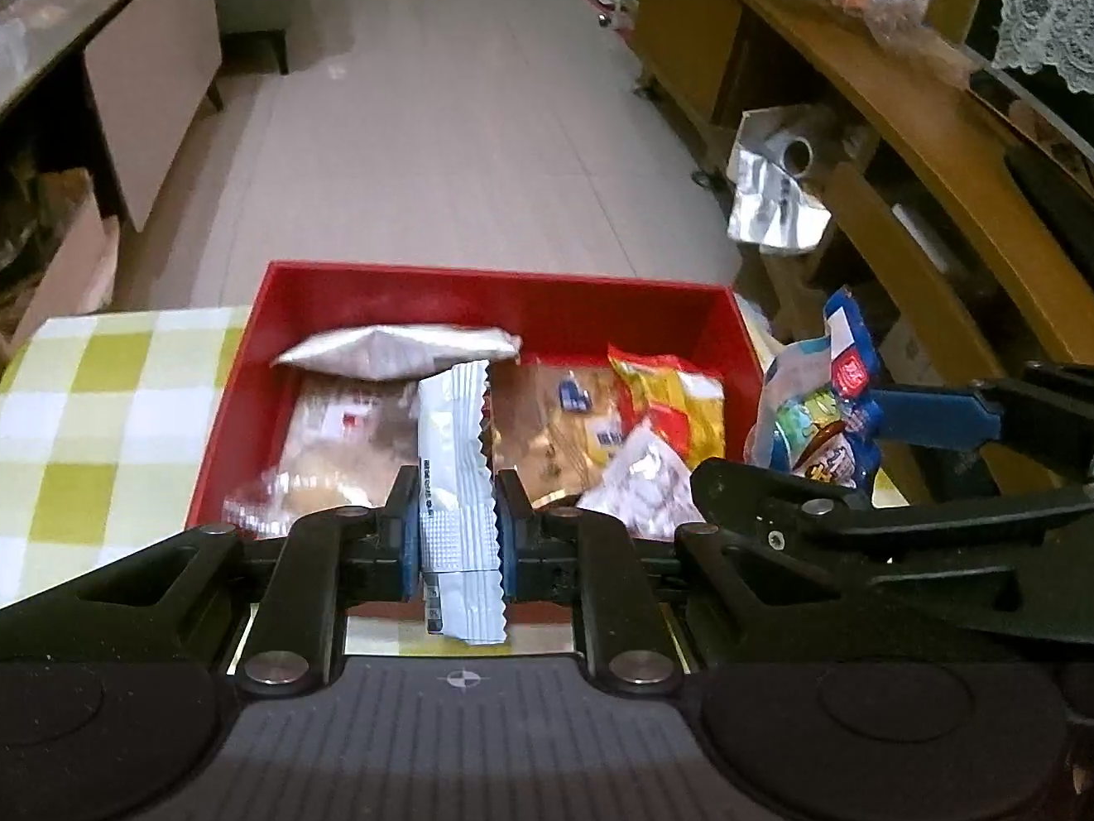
Query: Is the 2 cm opening of the gripper too small for the silver pouch at (395, 352)? Yes or no?
Result: yes
Query: To head to the thin white packet at (455, 487), should the silver pouch at (395, 352) move down or up in the image?
Result: down
Query: Starting at the thin white packet at (455, 487) in the picture, would you move down or up to reach the red box at (488, 299)?
Result: up
Query: Relative to the thin white packet at (455, 487), is the yellow bag at (674, 400) closer to or farther from the camera?
Result: farther
Query: Versus the red box at (488, 299), is the thin white packet at (455, 487) closer or farther in camera depth?
Result: closer
Query: in this photo, which way does the thin white packet at (455, 487) have to slide to end up at the yellow bag at (674, 400): right or left?
Result: right
